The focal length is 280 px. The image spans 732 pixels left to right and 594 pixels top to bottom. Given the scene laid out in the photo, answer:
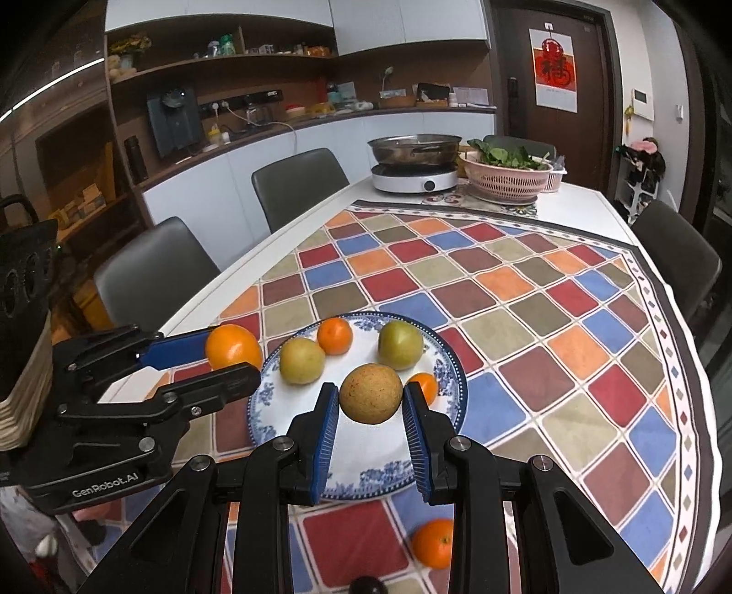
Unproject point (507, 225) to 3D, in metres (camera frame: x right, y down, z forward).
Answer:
(0.285, -0.187, 0.517)

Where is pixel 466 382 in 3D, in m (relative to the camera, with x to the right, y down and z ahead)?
(0.089, 0.063, 0.246)

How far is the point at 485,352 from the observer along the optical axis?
0.288 metres

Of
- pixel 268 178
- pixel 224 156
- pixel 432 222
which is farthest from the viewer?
pixel 224 156

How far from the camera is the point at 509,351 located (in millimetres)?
284

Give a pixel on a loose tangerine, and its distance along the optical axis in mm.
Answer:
[433, 542], 136 mm

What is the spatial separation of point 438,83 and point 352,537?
2.265 metres

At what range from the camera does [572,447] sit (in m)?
0.187

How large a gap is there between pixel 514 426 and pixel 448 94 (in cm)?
206.7

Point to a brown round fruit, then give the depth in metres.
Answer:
[370, 394], 0.119 metres

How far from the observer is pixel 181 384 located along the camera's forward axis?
0.103 m

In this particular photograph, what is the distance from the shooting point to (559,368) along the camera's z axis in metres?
0.253

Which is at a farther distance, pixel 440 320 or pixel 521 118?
pixel 521 118

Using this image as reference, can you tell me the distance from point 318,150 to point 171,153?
77.7 cm

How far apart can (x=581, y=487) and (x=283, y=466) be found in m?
0.247

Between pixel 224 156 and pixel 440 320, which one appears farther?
pixel 224 156

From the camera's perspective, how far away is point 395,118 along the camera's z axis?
1546mm

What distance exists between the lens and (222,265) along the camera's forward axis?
3.349 feet

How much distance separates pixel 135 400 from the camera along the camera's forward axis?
0.287 metres
